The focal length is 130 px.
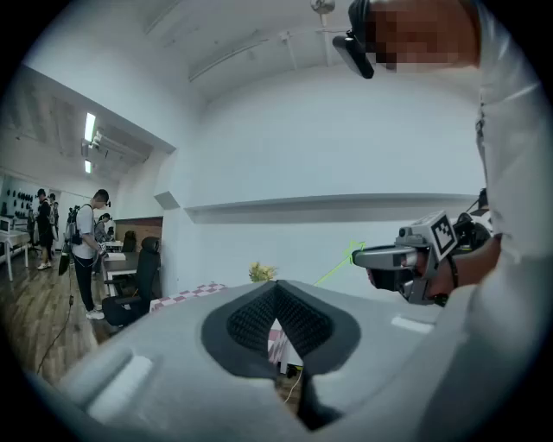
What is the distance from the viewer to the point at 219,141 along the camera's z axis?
1.134 m

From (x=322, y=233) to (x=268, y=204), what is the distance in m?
0.476

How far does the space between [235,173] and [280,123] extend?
1.822 ft

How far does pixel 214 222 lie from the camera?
1211mm

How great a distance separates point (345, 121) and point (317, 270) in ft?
3.607

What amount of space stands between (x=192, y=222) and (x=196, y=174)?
51.4 cm

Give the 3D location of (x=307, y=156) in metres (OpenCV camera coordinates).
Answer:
(0.202, -0.432, 0.807)

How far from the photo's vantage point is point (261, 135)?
0.959 meters

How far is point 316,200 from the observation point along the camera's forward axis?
0.888 meters

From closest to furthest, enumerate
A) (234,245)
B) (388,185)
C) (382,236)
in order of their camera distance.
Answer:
(388,185) < (382,236) < (234,245)

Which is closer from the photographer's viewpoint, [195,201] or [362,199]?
[362,199]

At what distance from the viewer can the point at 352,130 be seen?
72.2 cm

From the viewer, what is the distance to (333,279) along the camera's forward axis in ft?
2.629

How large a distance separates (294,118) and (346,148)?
0.494 metres

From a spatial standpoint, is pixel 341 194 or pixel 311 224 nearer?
pixel 341 194

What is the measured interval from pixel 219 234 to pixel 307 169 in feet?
3.096

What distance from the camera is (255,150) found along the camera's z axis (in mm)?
956

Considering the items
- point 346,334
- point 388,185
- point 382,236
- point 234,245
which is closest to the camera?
point 346,334

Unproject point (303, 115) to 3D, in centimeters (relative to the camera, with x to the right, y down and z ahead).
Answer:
(21.2, -84.4, 85.7)

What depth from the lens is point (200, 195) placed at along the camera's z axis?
1.100 metres

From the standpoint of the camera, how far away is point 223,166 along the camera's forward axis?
105.1 cm

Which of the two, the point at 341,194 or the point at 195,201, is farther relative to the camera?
the point at 195,201

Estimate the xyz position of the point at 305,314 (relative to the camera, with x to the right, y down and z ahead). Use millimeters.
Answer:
(16, 51, 62)
